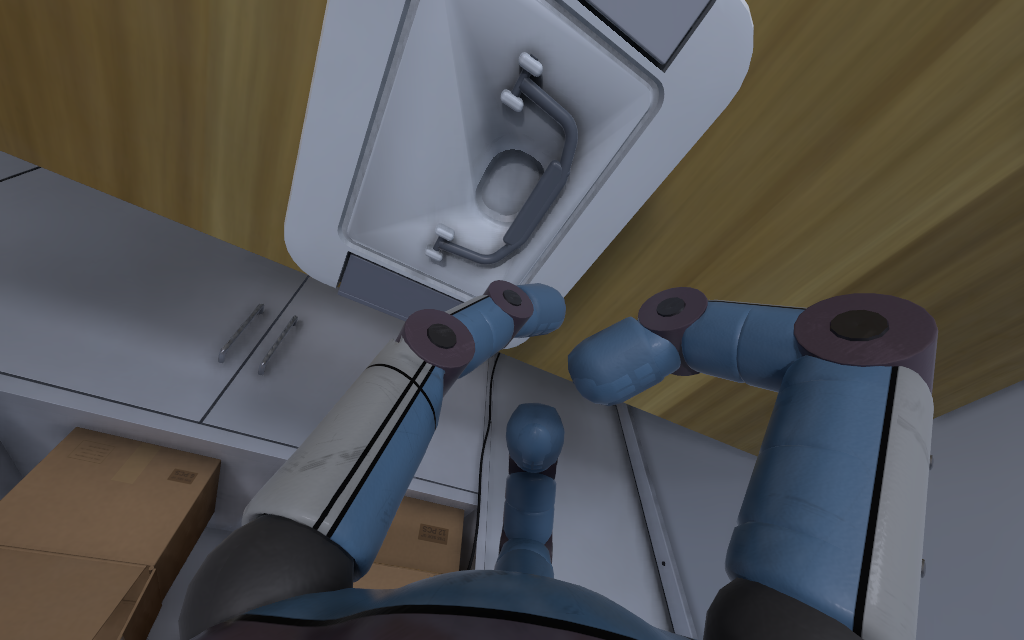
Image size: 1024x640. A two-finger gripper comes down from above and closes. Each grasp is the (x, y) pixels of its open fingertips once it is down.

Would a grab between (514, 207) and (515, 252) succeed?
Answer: No

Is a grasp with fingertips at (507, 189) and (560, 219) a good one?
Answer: Yes

